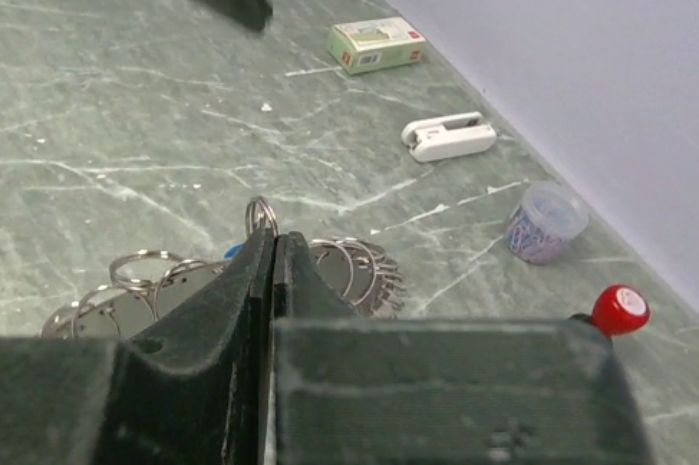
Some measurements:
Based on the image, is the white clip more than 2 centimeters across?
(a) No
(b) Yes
(b)
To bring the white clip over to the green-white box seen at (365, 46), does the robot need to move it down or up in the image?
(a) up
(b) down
(a)
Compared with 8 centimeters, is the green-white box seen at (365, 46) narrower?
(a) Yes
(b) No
(a)
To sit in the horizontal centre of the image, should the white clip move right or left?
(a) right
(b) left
(b)
